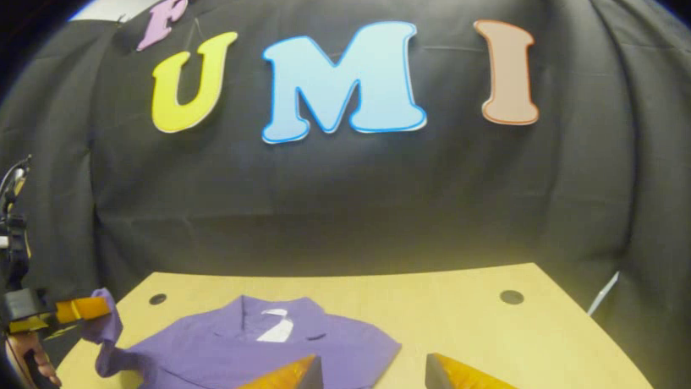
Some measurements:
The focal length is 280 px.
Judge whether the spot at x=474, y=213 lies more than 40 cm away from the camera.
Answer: yes
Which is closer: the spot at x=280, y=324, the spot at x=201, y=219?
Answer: the spot at x=280, y=324
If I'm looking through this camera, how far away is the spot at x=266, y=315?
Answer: 46.0 cm
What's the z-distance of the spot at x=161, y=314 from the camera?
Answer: 45.7 cm
